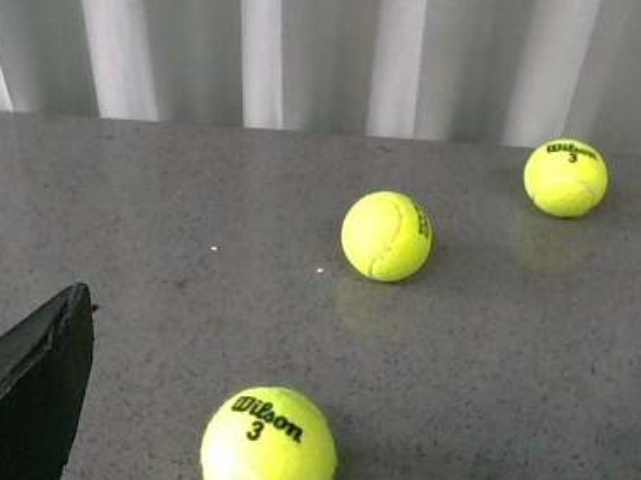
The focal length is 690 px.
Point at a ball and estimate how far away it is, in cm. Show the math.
Location: (267, 443)
Edge pixels: (200, 458), (335, 458)
Size in pixels = 335 - 200 = 135 px
True size ~ 6.7 cm
Distance = focal length * true size / size in pixels = 690 * 6.7 / 135 = 34.2 cm
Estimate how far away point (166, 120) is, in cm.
72.9
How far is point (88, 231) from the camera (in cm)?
55.5
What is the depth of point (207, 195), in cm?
60.8
